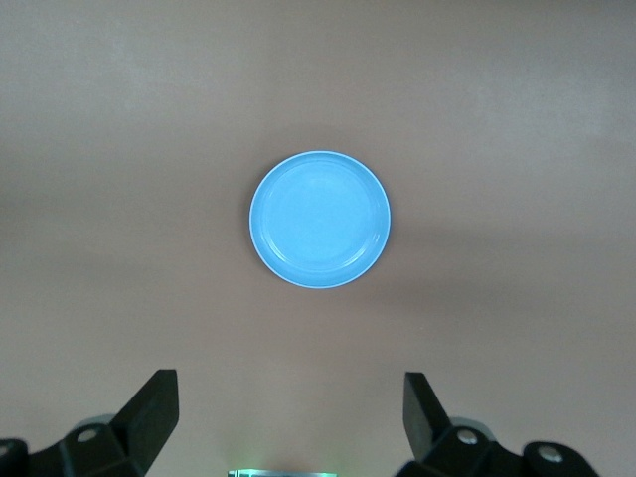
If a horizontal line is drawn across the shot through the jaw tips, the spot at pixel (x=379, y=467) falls below it.
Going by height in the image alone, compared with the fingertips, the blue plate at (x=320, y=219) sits higher.
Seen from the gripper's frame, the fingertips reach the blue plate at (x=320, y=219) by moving 0.015 m right, 0.044 m up and 0.399 m forward.
